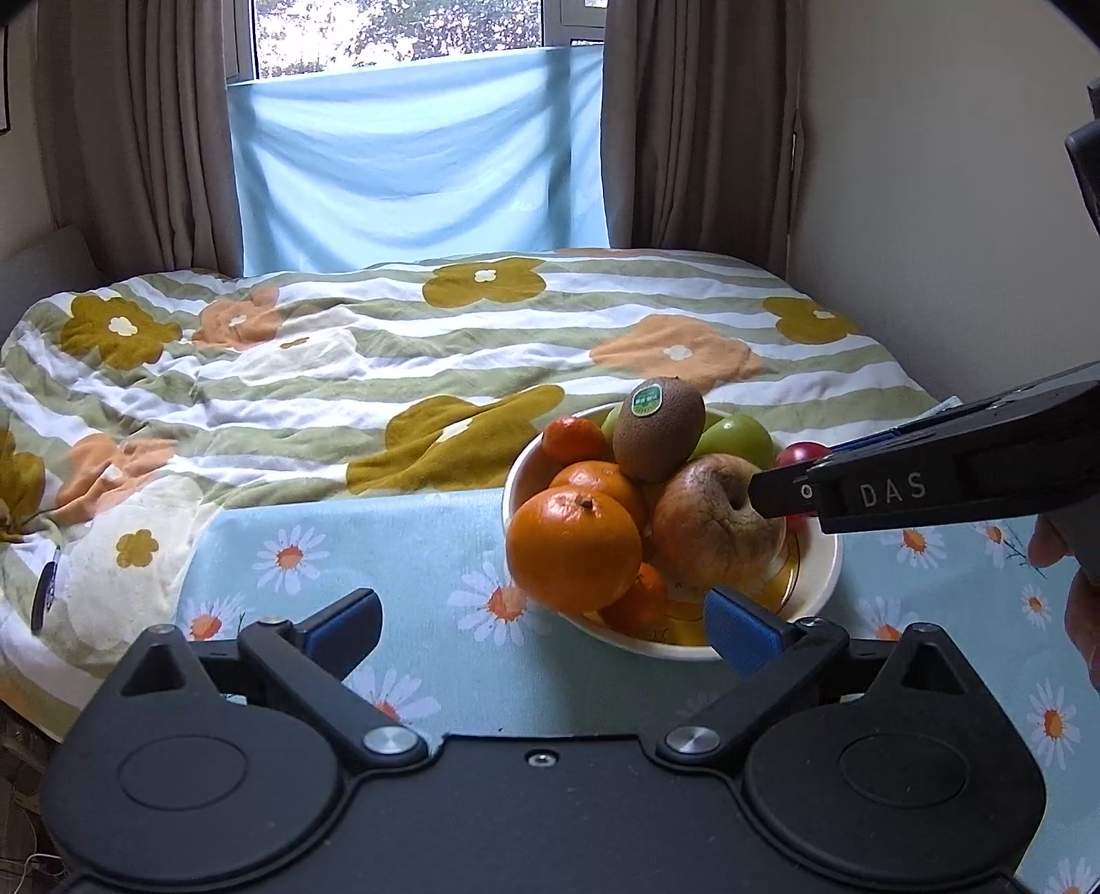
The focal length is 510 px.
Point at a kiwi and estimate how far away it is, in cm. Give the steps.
Location: (662, 417)
Edges: (620, 413), (695, 445)
Span in the image = √((695 - 620)² + (445 - 413)²) = 82 px
Actual span ≈ 4.4 cm
Depth = focal length × actual span / span in the image = 510 × 4.4 / 82 = 27.4 cm
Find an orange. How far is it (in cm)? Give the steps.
Location: (570, 544)
Edges: (506, 549), (641, 549)
Span in the image = 641 - 506 = 135 px
Actual span ≈ 5.9 cm
Depth = focal length × actual span / span in the image = 510 × 5.9 / 135 = 22.3 cm
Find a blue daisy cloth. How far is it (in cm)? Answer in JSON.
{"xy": [471, 659], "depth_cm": 24.7}
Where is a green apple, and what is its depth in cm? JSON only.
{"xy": [739, 436], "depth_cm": 29.8}
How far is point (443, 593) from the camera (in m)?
0.279
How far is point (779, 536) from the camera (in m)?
0.237
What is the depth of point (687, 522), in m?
0.235
